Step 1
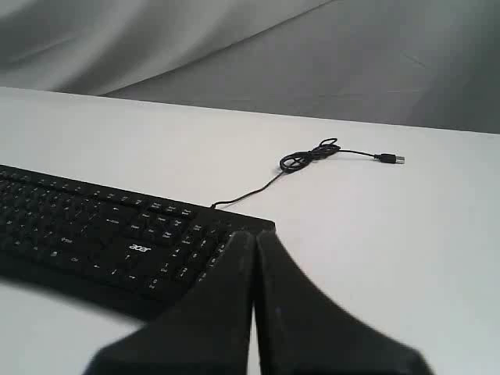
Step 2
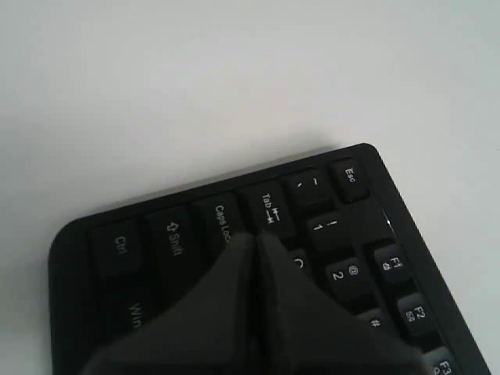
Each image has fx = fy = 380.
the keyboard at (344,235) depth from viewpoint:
0.150 meters
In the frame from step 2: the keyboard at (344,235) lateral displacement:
0.036 meters right
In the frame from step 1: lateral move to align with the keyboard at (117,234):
0.132 meters left
